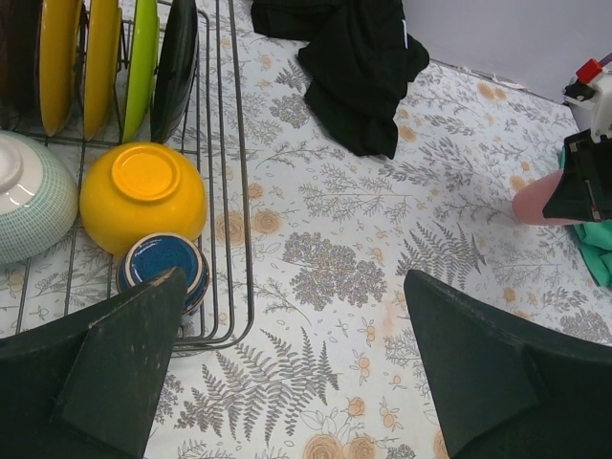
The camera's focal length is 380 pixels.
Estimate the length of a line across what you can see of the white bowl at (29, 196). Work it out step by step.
True span ~ 8.8 cm
Edges: (38, 143), (38, 253)
Apparent span = 253 - 143 = 110 px
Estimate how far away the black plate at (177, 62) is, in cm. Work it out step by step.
True span ~ 3.0 cm
Edges: (157, 68), (194, 74)
Apparent span = sqrt((194 - 157)**2 + (74 - 68)**2) = 37 px
Depth = focal length * true span / apparent span = 380 * 3.0 / 37 = 30.8 cm
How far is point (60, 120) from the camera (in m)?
0.312
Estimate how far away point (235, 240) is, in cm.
39.3
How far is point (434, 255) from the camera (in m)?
0.487
